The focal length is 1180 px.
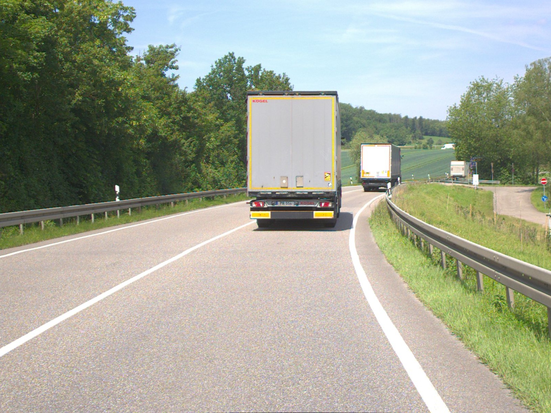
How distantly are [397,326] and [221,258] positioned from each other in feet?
33.4

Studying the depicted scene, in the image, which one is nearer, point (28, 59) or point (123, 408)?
point (123, 408)

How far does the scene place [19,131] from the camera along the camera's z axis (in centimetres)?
3981

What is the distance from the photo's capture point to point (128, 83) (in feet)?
152

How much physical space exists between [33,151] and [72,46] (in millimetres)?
3899

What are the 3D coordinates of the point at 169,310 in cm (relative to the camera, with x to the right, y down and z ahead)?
(-123, 119, 1365)

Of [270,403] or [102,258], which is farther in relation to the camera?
[102,258]

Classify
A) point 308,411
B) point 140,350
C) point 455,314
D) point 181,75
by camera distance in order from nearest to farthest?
point 308,411 → point 140,350 → point 455,314 → point 181,75

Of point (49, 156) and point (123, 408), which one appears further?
point (49, 156)

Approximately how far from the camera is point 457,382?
8937 millimetres

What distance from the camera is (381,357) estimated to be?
10.2 m

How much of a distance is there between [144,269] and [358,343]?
909 centimetres

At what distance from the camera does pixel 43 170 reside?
137ft

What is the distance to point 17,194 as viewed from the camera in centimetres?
3835

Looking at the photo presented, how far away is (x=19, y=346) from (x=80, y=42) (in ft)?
103

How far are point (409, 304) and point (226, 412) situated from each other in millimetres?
6774

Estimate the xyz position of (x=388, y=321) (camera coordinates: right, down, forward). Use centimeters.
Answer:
(119, 121, 1248)

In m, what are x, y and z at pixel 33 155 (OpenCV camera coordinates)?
(-8.32, -1.74, 40.75)

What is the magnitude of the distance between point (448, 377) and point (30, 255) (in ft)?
49.2

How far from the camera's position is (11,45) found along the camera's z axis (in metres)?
31.3

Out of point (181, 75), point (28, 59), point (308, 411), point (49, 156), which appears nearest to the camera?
point (308, 411)

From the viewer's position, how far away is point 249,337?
11.4 m

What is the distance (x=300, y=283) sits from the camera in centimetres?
1717
